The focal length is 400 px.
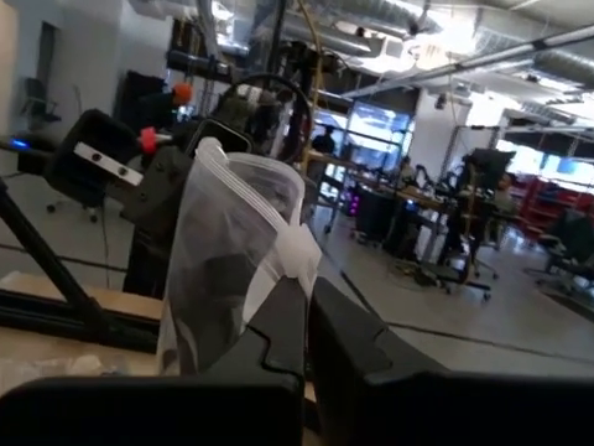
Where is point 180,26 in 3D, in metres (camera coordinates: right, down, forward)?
(-1.409, -2.352, 4.702)

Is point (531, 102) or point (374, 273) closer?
point (374, 273)

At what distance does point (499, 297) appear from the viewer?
427.3 cm

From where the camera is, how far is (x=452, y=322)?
3283mm

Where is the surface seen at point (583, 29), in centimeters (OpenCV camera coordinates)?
(241.4, -164.2, 362.2)

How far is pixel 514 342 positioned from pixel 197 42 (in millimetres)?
4456

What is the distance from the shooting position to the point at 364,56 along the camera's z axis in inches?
197.05

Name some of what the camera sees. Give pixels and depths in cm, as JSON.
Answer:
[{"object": "bag", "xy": [227, 265], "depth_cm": 13.9}]

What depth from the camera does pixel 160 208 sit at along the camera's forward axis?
251mm

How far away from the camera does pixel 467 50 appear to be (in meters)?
4.580

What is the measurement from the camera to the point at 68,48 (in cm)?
454.9

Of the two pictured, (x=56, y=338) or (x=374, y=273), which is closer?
(x=56, y=338)

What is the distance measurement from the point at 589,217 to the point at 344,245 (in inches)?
107.46

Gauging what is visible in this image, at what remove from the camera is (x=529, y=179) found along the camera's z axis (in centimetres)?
508.2

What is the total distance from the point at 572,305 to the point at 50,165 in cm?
537.5

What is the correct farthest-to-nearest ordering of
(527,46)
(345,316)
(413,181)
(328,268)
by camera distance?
(413,181) → (527,46) → (328,268) → (345,316)

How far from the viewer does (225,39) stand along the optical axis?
473.9 centimetres

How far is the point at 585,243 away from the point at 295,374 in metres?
5.667
